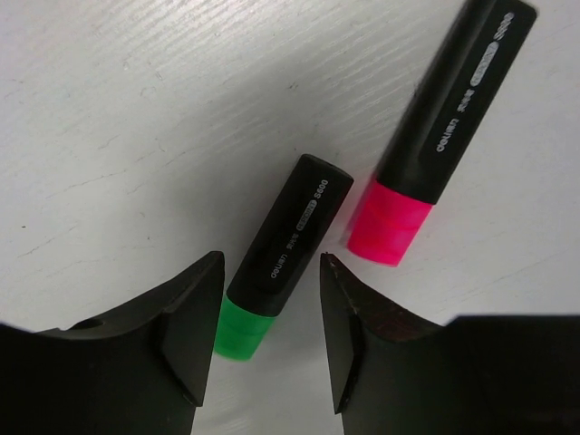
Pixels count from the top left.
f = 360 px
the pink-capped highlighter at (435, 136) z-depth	129 millimeters
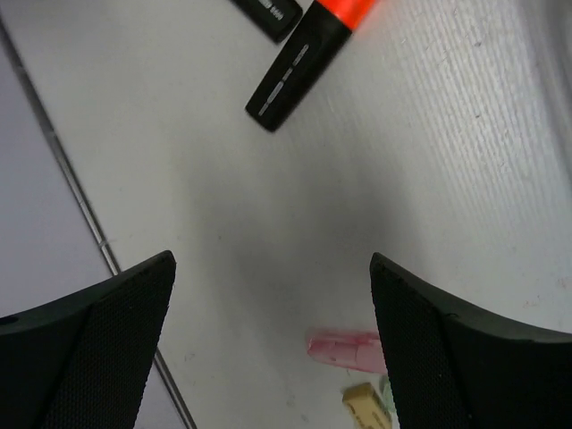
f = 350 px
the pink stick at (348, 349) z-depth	236 millimeters
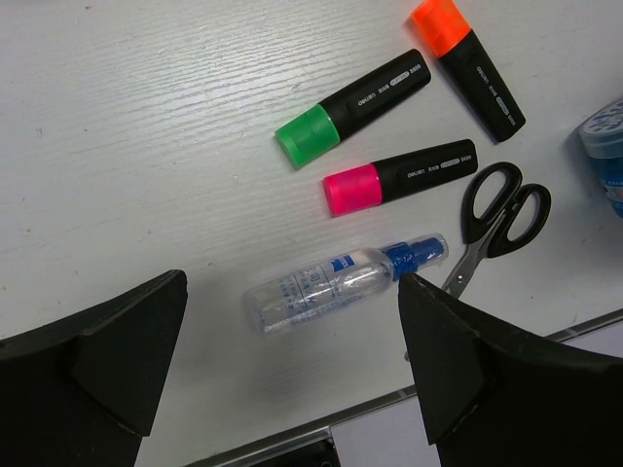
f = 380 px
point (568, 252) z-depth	292 millimeters
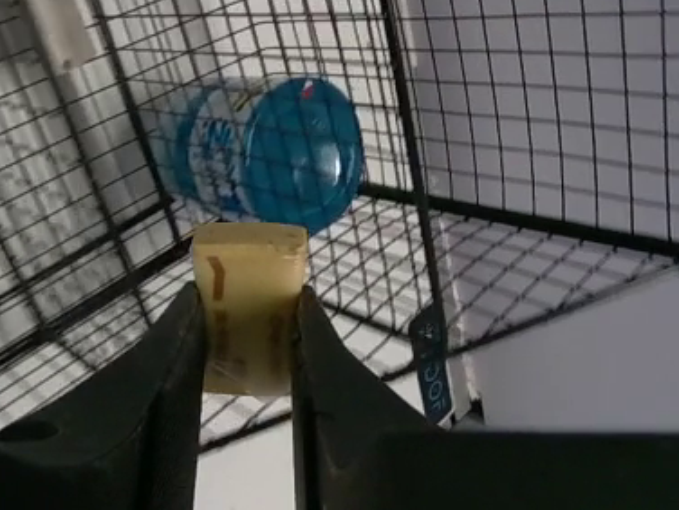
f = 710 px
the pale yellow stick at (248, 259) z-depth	128 millimeters
